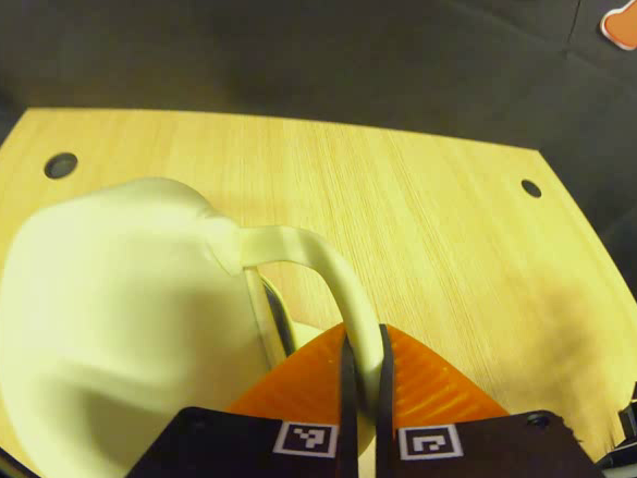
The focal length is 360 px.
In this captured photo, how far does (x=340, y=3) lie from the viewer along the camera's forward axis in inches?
11.09

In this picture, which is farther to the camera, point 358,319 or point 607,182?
point 607,182

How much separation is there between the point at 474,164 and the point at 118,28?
520 millimetres

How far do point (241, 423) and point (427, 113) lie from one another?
44.8 centimetres

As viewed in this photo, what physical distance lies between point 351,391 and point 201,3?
0.416m

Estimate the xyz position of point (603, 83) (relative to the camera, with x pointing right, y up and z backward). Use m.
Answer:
(0.396, 0.234, -0.317)

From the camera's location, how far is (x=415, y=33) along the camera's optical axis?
30.6 centimetres

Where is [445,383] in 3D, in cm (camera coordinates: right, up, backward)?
(3.8, -5.5, -9.9)

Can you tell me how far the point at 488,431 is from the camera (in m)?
0.067

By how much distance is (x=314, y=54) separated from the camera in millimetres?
346

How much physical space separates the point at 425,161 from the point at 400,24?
19.2 centimetres

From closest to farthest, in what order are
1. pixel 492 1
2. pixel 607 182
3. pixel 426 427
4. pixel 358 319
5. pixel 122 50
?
pixel 426 427 < pixel 358 319 < pixel 492 1 < pixel 122 50 < pixel 607 182

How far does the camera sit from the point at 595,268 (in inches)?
14.64

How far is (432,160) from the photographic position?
0.410 m

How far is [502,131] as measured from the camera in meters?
0.430

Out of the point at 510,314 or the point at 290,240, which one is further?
the point at 510,314

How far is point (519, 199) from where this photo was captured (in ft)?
1.346

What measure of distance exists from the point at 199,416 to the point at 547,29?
0.475 metres

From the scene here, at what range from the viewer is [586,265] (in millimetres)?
371

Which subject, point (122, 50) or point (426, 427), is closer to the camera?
point (426, 427)

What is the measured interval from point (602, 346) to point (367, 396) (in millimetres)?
371

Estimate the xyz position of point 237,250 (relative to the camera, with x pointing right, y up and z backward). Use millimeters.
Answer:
(-37, -7, -159)

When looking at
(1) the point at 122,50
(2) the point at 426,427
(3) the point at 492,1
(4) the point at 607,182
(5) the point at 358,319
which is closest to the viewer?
(2) the point at 426,427
